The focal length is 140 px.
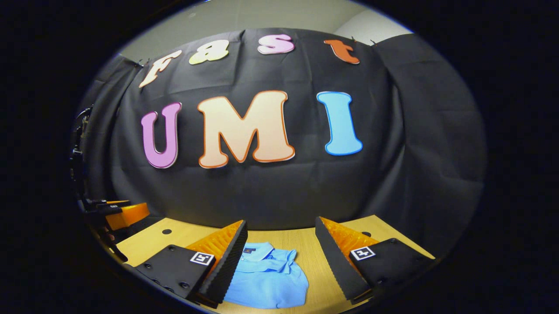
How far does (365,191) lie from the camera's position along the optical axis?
20.86 inches

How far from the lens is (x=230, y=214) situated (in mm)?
501

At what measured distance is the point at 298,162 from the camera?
489 millimetres

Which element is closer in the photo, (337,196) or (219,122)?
(219,122)

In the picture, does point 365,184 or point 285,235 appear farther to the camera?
point 365,184

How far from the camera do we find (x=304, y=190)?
1.640ft

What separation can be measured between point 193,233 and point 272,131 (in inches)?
23.49

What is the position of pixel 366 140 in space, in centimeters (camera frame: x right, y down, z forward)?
(37.3, -9.7, 51.3)

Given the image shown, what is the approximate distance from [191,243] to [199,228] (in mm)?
120

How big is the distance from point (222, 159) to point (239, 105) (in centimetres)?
23.8

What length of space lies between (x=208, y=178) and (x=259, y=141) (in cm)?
24.7

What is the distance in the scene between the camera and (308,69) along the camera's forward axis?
0.504m

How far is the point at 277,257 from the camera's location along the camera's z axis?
33.5 cm

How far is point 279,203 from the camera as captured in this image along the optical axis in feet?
1.644

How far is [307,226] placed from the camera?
523mm

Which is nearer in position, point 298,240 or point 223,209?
point 298,240

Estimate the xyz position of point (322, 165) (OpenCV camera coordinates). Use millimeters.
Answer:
(156, 19, 495)

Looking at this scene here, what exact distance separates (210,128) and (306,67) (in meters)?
0.520

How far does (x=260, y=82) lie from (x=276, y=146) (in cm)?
31.8

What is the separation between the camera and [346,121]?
503 mm

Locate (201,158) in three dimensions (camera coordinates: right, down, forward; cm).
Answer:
(-28.6, -0.6, 45.5)
